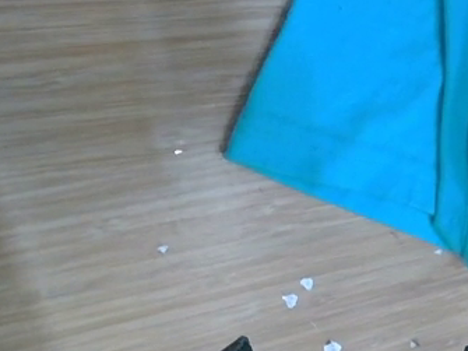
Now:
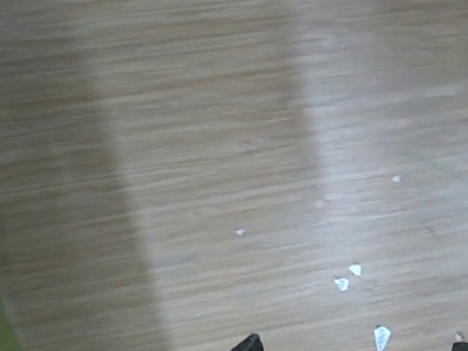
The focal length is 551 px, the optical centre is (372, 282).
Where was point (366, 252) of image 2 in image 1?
[319, 264]
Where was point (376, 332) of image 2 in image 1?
[326, 347]
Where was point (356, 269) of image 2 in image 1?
[308, 282]
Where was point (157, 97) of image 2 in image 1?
[37, 70]
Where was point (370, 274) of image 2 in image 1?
[324, 288]
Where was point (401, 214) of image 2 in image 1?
[363, 219]
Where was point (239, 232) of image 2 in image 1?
[162, 249]
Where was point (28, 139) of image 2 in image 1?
out of view
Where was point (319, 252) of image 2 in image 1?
[264, 267]
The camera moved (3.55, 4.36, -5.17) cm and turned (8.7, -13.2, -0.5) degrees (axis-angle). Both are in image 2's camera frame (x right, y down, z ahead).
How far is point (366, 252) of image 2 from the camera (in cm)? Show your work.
In image 1: (319, 264)
Lens distortion: small
With the camera's turn undone = (319, 264) rotated by (-8.7, 13.2, 0.5) degrees = (447, 349)
Shift in y = 349 - 252 = 97 px
Pixels from centre = 349 - 282 = 67 px
Depth = (focal length · move down - pixels from centre · move ahead) / shift = (551 · 4.36 - 67 · (-5.17)) / 97 = (2402.36 - (-346.39)) / 97 = 2748.75 / 97 = 28.3 cm
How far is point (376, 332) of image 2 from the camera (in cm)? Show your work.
In image 1: (326, 347)
Lens distortion: small
With the camera's turn undone = (326, 347) rotated by (-8.7, 13.2, 0.5) degrees = (453, 435)
Shift in y = 435 - 332 = 103 px
Pixels from centre = 435 - 282 = 153 px
Depth = (focal length · move down - pixels from centre · move ahead) / shift = (551 · 4.36 - 153 · (-5.17)) / 103 = (2402.36 - (-791.01)) / 103 = 3193.37 / 103 = 31.0 cm
